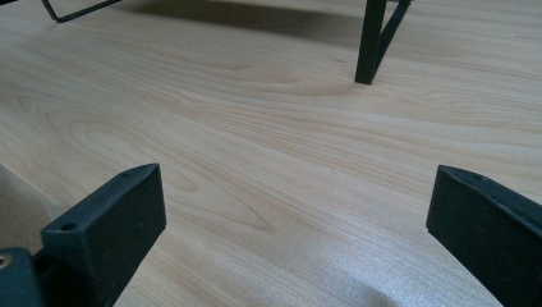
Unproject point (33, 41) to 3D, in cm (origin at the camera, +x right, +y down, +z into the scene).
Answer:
(-20.4, -9.6, 23.9)

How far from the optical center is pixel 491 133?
0.463ft

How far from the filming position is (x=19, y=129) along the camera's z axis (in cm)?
15.2

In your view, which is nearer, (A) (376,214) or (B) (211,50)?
(A) (376,214)

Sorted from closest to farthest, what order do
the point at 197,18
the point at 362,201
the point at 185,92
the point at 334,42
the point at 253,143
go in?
the point at 362,201
the point at 253,143
the point at 185,92
the point at 334,42
the point at 197,18

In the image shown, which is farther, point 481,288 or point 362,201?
point 362,201

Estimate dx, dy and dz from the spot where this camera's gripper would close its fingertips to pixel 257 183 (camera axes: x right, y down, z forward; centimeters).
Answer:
(-1.5, 0.7, 1.1)

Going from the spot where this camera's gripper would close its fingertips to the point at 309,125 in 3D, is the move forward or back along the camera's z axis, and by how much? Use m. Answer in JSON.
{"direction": "forward", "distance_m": 0.038}

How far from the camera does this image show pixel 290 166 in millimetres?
130

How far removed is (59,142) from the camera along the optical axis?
144 millimetres

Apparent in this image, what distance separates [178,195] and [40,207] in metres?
0.05

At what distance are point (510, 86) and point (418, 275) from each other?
14.7 centimetres

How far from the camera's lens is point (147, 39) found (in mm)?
240

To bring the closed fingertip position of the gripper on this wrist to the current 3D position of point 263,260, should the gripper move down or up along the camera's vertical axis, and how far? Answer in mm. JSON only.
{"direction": "down", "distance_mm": 31}

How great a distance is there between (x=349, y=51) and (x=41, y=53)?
0.798ft

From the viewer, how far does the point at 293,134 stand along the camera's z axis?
0.15 meters

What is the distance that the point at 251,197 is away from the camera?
0.12m

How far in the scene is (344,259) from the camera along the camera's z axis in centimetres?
9.9

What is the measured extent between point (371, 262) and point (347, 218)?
1.9 cm

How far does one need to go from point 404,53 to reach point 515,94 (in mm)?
72

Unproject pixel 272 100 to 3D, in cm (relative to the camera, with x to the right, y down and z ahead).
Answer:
(0.1, -3.2, 16.8)

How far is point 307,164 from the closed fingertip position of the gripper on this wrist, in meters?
0.02

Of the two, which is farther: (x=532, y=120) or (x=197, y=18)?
(x=197, y=18)

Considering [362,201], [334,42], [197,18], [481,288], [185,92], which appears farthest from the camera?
[197,18]

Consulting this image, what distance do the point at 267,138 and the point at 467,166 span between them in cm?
9.4

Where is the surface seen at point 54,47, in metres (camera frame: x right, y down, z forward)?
(-0.180, -0.088, 0.230)

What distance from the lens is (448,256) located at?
0.325 feet
